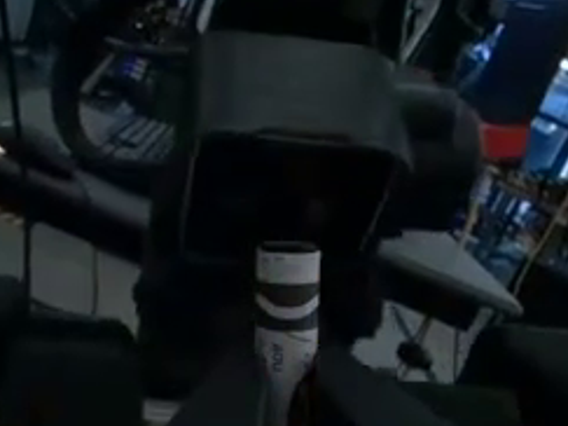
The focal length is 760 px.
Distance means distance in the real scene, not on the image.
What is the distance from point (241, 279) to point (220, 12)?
0.08 metres

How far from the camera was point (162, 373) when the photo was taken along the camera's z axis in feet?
0.60

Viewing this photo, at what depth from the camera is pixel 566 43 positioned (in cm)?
85.4

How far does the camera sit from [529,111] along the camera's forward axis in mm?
876

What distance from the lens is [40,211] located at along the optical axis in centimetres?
89.4

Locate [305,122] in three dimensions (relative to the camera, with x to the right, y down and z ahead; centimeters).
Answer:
(0.4, -1.8, 15.9)

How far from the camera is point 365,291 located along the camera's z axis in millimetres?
195

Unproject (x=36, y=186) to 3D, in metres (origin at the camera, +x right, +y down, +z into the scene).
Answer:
(-0.297, -0.032, 0.885)

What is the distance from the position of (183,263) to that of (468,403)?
7.2 centimetres

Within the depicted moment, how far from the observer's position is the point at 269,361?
100 mm

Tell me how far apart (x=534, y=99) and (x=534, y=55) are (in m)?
0.06

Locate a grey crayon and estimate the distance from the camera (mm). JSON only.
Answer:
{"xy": [284, 326], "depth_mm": 100}

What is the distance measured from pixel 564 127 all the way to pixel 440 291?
4372mm

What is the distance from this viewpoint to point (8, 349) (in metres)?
0.16

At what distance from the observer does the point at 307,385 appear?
0.10m

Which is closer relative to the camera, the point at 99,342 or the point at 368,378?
the point at 368,378

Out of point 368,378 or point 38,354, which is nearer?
point 368,378
